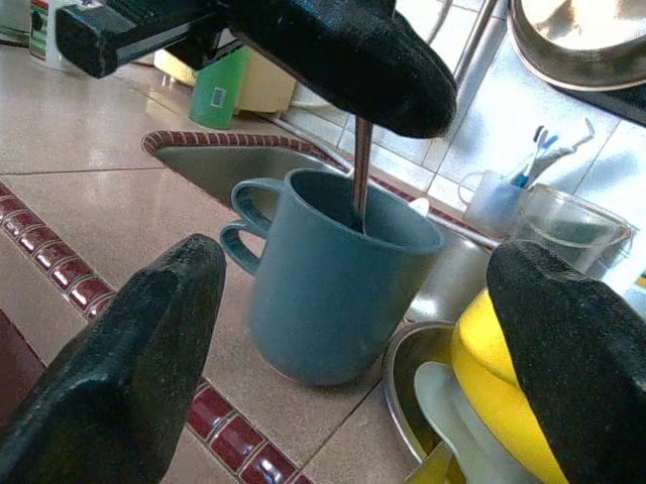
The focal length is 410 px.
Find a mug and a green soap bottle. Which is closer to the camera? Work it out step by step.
Mug: pixel (335, 289), depth ≈ 18.7 cm
Green soap bottle: pixel (218, 83), depth ≈ 56.3 cm
Compare the depths: 18.7 < 56.3
Closer to the camera: mug
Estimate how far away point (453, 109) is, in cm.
12.5
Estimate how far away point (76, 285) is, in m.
0.228
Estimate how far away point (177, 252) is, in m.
0.087
